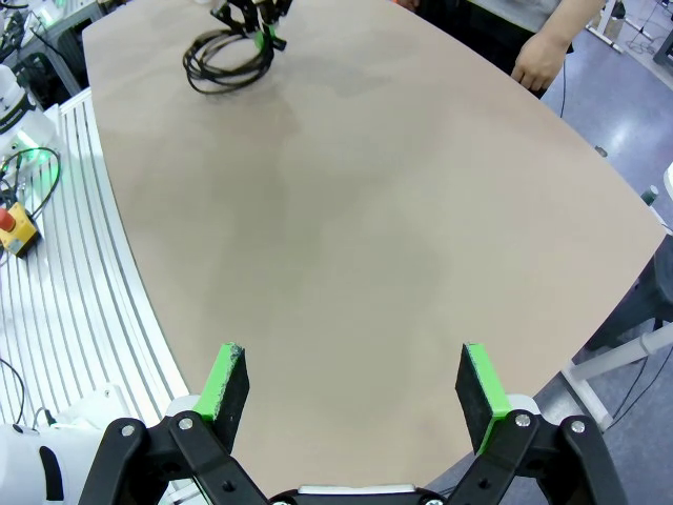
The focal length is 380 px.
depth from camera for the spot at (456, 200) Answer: Its depth is about 41.3 centimetres.
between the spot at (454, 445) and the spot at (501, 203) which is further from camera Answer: The spot at (501, 203), by depth.
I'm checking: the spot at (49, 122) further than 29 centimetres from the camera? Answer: yes
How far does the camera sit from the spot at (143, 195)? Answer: Somewhere near 43.9 centimetres.
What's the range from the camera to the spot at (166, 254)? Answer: Around 39.9 centimetres.
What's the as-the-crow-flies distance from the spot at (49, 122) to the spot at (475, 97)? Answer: 96.8 centimetres
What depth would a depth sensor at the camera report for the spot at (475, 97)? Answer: 49.1 centimetres from the camera.
